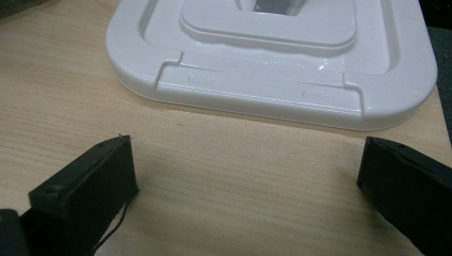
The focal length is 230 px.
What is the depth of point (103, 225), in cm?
6.6
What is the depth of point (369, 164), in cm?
7.7
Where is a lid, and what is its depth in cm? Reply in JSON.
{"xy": [267, 80], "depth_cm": 10.8}
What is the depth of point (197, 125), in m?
0.109
